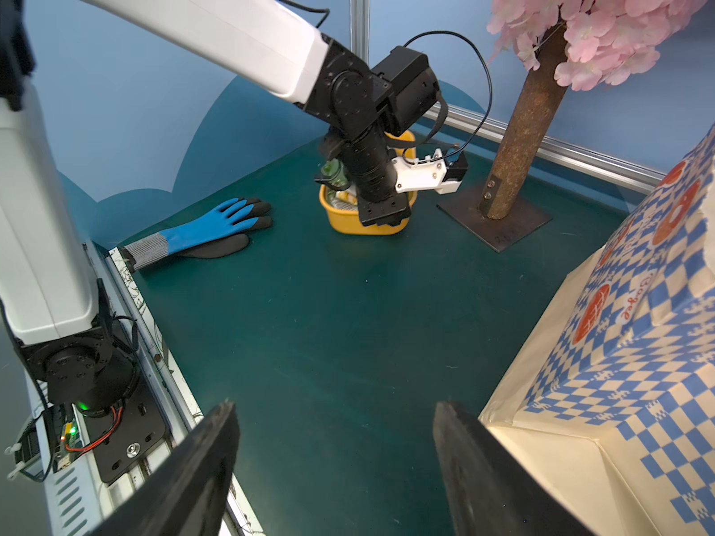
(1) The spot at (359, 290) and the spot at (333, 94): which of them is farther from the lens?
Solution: The spot at (359, 290).
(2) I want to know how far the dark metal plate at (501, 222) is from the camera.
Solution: 0.581 m.
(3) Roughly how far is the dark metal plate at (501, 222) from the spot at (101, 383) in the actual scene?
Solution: 0.643 m.
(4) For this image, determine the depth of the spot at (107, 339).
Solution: 0.291 m.
